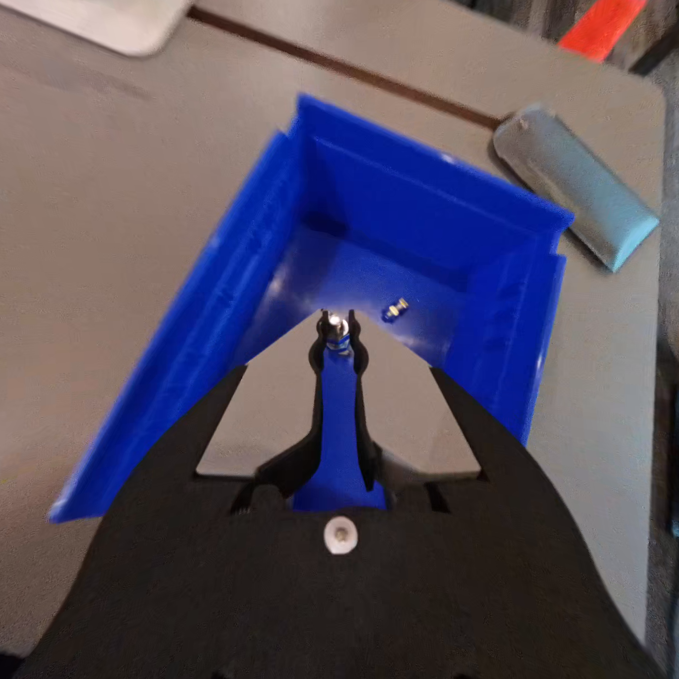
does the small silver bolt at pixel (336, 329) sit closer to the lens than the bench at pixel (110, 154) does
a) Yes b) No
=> a)
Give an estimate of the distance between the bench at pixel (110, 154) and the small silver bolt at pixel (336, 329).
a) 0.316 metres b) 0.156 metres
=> a)
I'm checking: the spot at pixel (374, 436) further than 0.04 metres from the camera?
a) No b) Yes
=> b)
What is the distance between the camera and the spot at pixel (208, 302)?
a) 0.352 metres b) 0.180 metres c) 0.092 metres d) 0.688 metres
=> b)
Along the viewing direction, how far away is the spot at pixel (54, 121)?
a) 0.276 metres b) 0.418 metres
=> a)
